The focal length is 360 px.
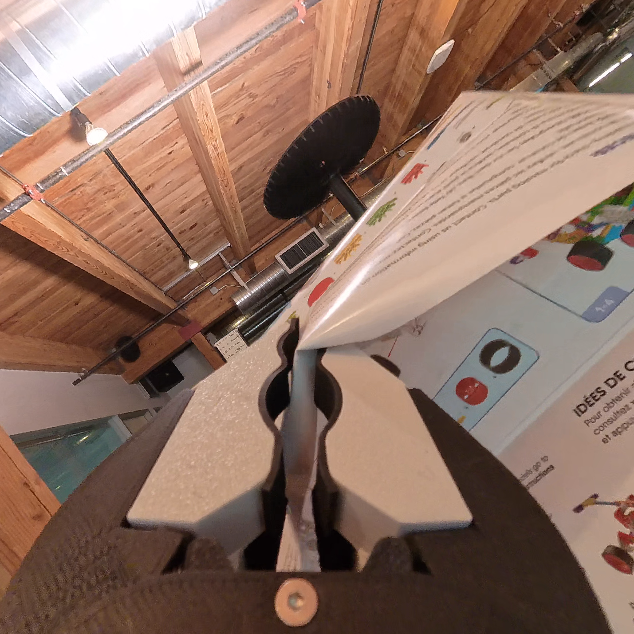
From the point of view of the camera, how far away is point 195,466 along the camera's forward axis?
6.9 centimetres

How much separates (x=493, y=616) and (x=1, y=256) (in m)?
3.439

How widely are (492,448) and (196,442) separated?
120 mm

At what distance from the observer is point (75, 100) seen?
48.59 inches

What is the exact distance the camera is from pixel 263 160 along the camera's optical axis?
12.973ft

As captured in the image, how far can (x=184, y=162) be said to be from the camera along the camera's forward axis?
122.75 inches

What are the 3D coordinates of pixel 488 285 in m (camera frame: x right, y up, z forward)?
(0.070, 0.011, 0.154)

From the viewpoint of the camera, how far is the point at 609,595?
11.9 cm

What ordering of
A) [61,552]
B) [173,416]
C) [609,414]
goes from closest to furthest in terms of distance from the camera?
1. [61,552]
2. [173,416]
3. [609,414]

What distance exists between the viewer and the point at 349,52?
2.880 meters

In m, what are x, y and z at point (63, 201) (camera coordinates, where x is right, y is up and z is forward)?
(-1.800, 0.796, 2.551)

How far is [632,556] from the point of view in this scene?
11.7 centimetres

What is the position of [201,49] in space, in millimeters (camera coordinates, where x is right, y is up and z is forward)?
(-729, 1631, 2391)

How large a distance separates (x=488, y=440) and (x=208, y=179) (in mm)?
3485

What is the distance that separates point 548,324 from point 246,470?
127mm

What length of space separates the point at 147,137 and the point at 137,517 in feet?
10.264

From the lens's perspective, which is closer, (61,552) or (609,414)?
(61,552)

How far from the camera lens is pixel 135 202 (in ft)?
10.075

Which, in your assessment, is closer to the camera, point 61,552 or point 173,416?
point 61,552

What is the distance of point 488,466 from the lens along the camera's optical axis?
0.239 ft

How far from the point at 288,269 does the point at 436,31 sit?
277.3cm

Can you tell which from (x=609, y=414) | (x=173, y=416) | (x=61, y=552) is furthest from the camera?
(x=609, y=414)
